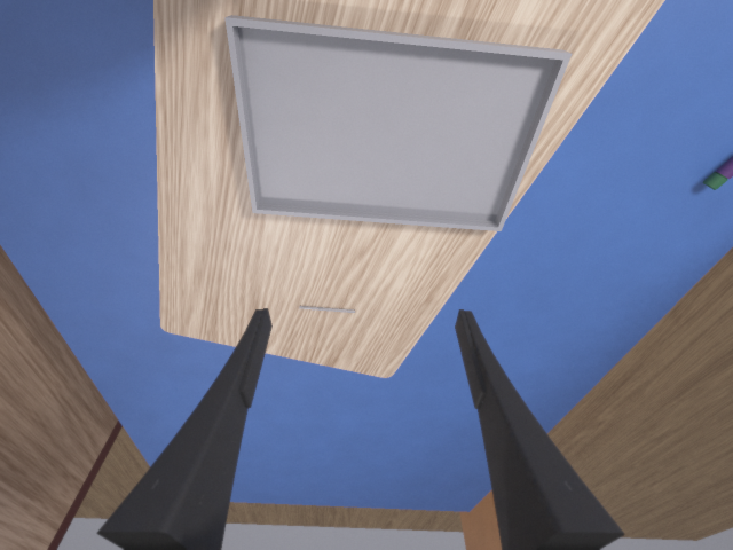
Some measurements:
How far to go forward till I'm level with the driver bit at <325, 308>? 6.8 inches
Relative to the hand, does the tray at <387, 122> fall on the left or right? right
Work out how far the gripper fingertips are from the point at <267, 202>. 7.7 inches
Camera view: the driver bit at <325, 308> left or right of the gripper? left
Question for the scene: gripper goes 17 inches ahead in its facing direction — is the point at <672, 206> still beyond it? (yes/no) no
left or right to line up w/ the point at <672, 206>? right
